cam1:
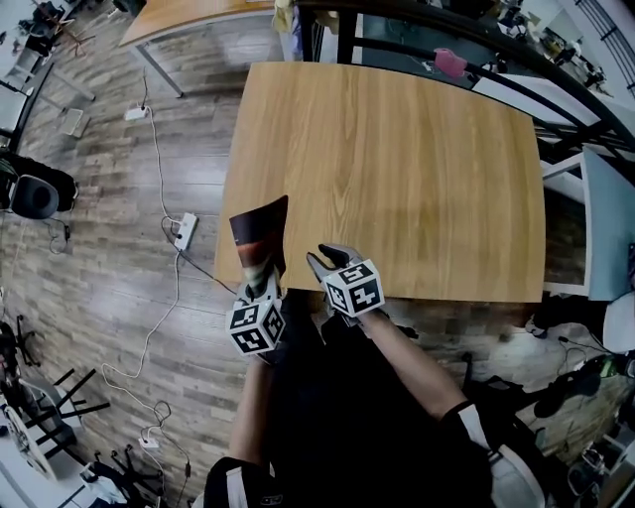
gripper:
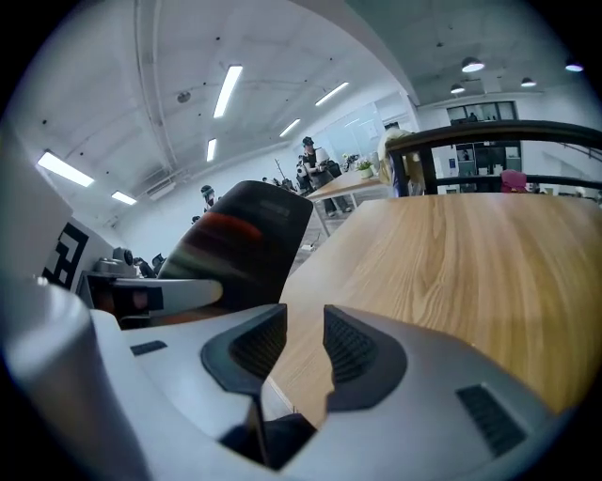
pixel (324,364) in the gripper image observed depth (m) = 0.19
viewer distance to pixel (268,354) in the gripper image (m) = 0.07
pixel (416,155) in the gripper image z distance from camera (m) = 0.52
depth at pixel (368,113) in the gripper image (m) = 3.34
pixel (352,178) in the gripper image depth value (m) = 1.40
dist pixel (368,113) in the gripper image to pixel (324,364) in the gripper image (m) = 5.42
